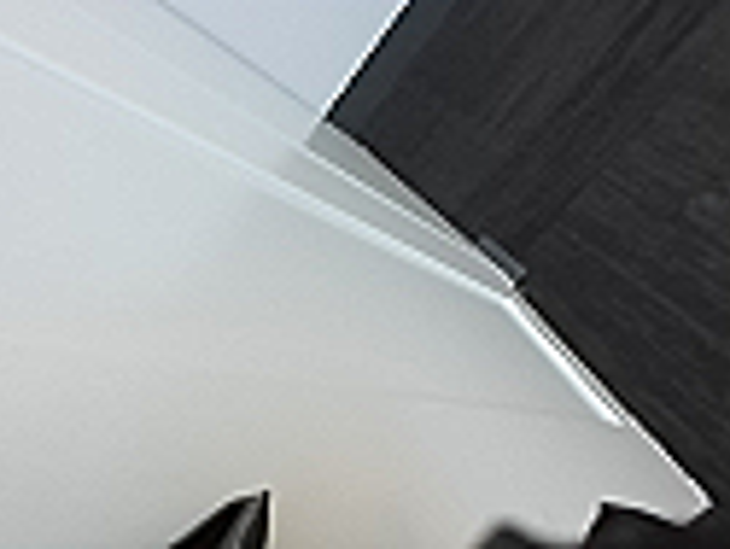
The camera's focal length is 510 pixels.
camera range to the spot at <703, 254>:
29 in
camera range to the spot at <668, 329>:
29 in
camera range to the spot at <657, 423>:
28 in
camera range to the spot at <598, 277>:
32 in
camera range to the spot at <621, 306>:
31 in
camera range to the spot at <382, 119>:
47 in
